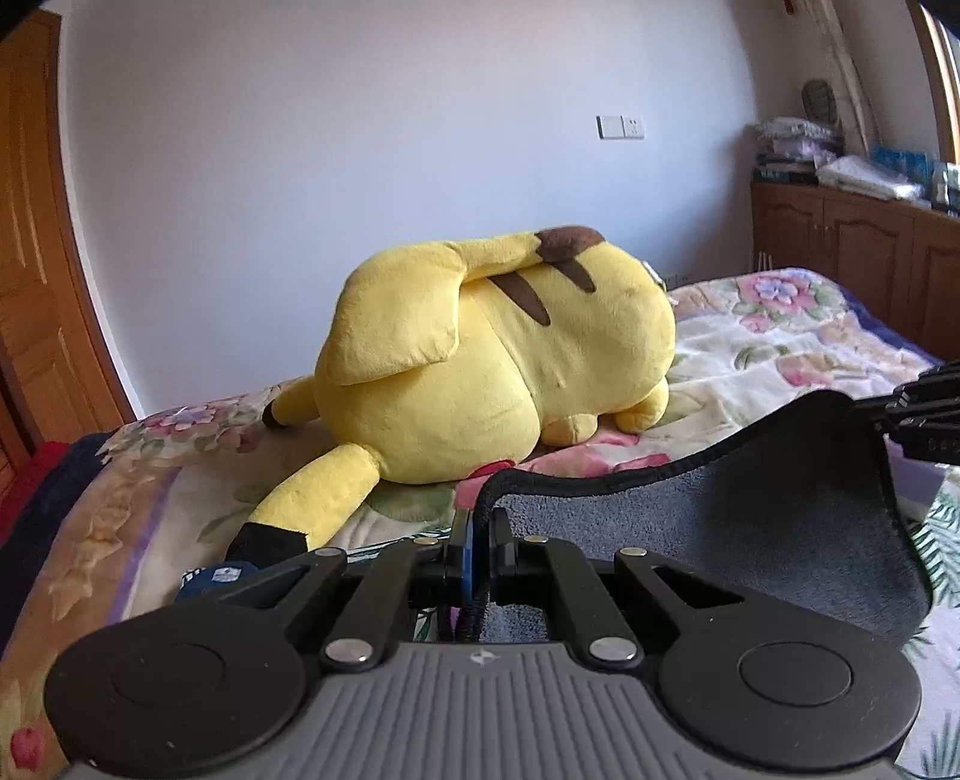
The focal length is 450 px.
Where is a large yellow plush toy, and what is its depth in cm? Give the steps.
Location: (498, 360)
Opposite edges: (383, 251), (465, 477)
Apparent span = sqrt((465 - 383)^2 + (477 - 251)^2) = 240 px
Physical span: about 23.1 cm
Distance from the camera = focal length * physical span / apparent span = 450 * 23.1 / 240 = 43.3 cm
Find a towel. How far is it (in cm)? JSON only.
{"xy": [720, 522], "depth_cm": 20.3}
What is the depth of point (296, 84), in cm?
101.0
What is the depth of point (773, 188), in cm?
127.8
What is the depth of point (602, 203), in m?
1.369
